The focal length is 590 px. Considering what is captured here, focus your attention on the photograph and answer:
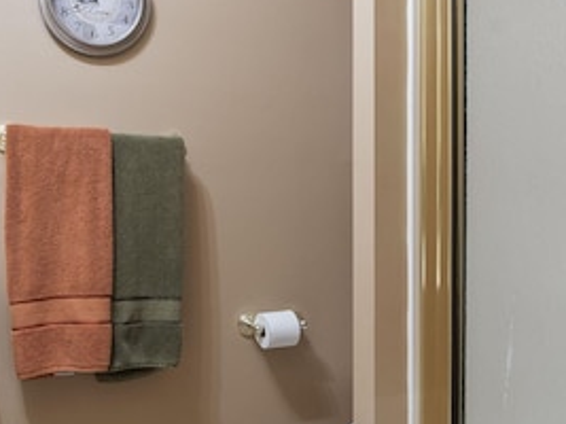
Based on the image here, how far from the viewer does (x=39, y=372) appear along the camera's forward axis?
1.47m

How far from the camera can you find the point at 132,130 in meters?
1.63

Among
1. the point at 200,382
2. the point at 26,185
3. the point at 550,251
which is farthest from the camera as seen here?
the point at 200,382

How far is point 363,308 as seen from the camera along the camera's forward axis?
3.53 feet

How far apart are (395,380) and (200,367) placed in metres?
0.85

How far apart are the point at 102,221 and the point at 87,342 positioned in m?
0.31

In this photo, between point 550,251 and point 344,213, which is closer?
point 550,251

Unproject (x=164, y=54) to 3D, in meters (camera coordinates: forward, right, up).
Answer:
(1.66, -0.35, 0.45)

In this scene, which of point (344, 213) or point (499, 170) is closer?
point (499, 170)

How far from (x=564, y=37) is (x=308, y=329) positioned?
1260 mm

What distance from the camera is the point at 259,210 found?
6.00 feet

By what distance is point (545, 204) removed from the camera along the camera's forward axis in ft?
2.95

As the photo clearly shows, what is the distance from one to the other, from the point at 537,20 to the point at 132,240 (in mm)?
1092

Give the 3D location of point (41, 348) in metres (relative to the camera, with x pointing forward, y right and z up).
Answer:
(1.47, -0.62, -0.35)

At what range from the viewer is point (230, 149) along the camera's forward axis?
1.77 m

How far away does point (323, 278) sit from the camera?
1.93 m

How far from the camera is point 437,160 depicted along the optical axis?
3.41 ft

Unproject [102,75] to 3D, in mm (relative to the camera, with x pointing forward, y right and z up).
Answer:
(1587, -503, 379)

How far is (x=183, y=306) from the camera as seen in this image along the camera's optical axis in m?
1.73

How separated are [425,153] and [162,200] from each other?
31.6 inches

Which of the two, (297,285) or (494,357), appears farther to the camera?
(297,285)

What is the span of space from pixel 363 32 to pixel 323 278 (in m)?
1.02

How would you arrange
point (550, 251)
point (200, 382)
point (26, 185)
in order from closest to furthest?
1. point (550, 251)
2. point (26, 185)
3. point (200, 382)
